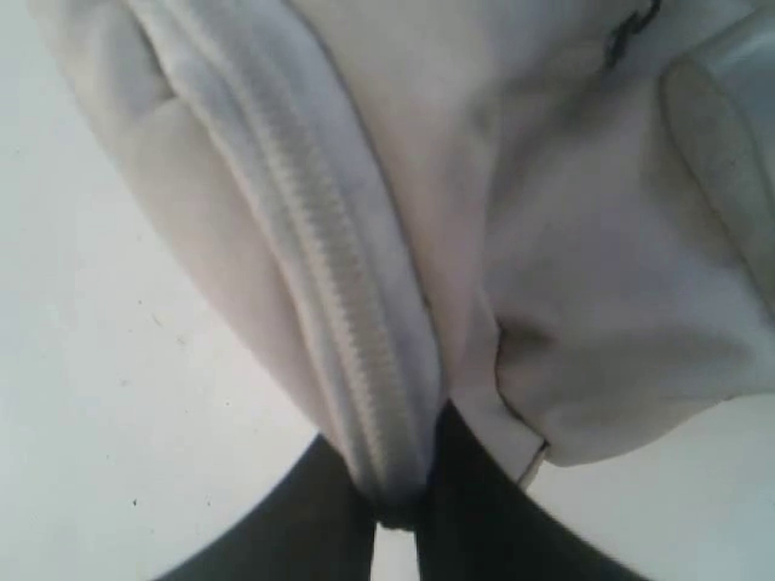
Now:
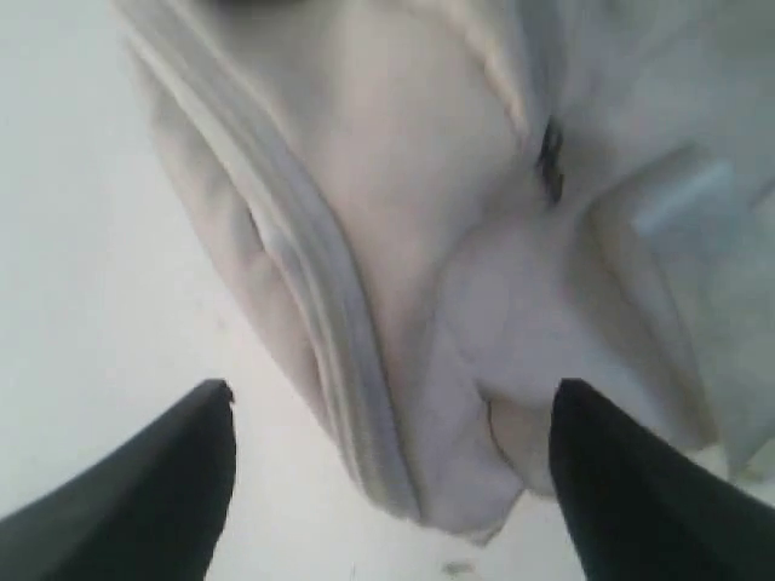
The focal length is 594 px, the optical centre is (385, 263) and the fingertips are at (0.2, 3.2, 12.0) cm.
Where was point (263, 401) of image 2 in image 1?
[228, 405]
